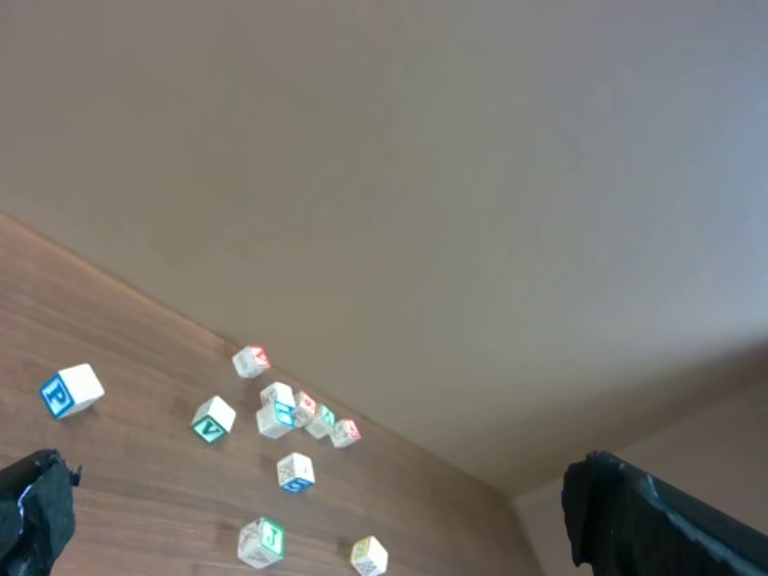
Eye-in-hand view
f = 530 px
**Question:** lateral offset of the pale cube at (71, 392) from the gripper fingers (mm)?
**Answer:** Roughly 199 millimetres left for the pale cube at (71, 392).

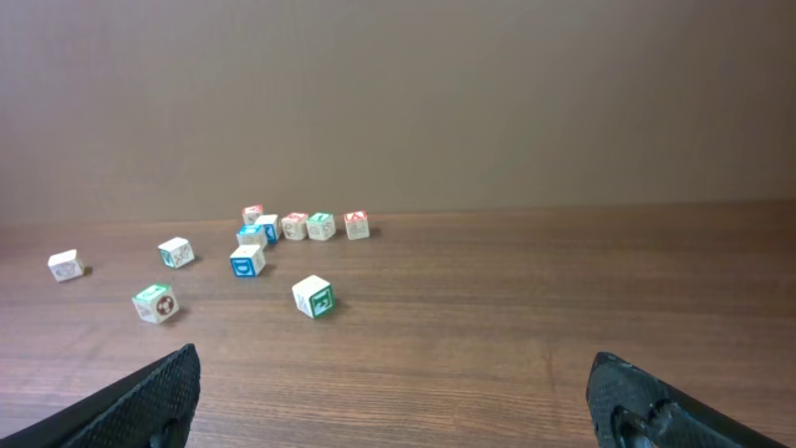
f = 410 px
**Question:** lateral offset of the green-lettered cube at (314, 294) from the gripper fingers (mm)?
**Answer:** Roughly 84 millimetres left for the green-lettered cube at (314, 294).

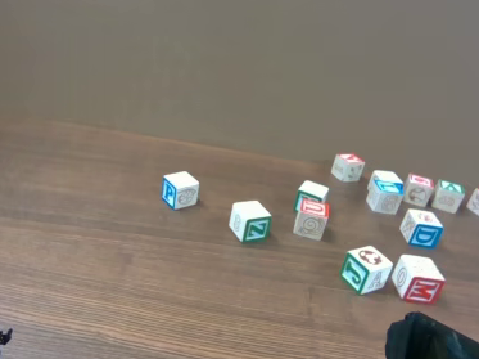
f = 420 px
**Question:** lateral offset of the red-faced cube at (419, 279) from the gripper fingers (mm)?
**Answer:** Roughly 195 millimetres right for the red-faced cube at (419, 279).

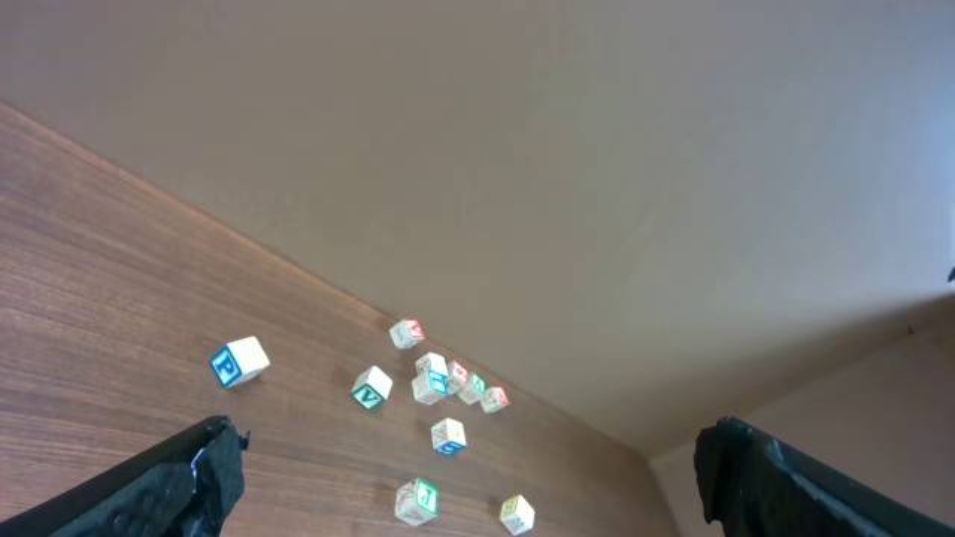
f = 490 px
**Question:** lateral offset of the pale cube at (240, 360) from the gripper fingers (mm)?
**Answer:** Roughly 199 millimetres left for the pale cube at (240, 360).

